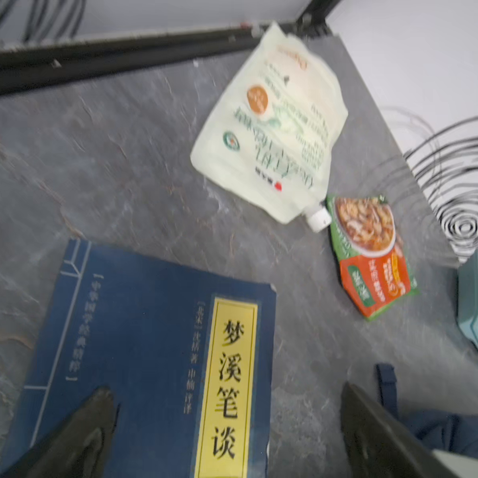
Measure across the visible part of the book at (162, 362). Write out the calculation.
Actual span ≈ 13.4 cm
Opposite edges: (33, 356), (271, 368)
Span in the image = √((271 - 33)² + (368 - 356)²) = 238 px
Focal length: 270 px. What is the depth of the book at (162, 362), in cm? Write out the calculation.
Distance = focal length · actual span / span in the image = 270 · 13.4 / 238 = 15.2 cm
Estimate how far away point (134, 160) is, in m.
0.18
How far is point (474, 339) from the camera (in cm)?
38.6
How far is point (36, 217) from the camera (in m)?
0.14
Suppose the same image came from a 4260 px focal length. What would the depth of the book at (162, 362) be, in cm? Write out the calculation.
Distance = focal length · actual span / span in the image = 4260 · 13.4 / 238 = 239.8 cm
